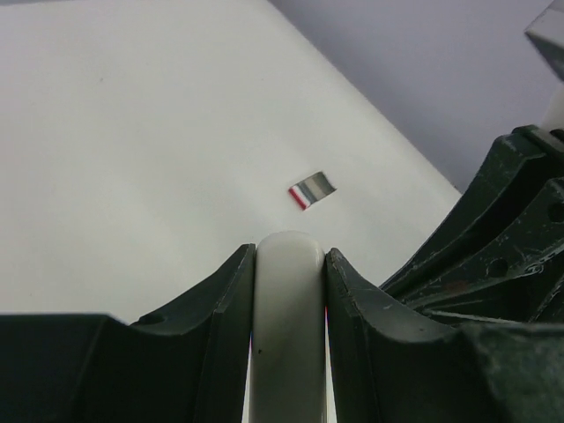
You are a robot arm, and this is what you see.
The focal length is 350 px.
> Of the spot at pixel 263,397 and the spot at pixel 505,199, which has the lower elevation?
spot at pixel 263,397
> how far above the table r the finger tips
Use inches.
9.8
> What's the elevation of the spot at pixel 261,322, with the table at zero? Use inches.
10.0
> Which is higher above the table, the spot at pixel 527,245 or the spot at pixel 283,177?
spot at pixel 527,245
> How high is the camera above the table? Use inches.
14.7
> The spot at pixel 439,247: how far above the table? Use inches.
10.3
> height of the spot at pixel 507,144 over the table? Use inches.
12.2
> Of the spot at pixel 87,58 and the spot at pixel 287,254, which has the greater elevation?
spot at pixel 287,254
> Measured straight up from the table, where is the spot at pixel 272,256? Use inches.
10.2
